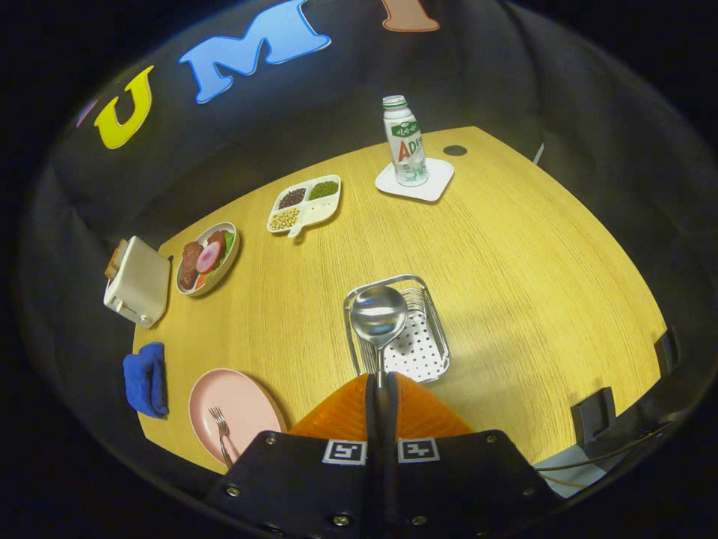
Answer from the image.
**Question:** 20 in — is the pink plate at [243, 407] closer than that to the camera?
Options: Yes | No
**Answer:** Yes

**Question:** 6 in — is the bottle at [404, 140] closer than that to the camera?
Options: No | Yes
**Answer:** No

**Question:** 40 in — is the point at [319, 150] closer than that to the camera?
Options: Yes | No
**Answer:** Yes

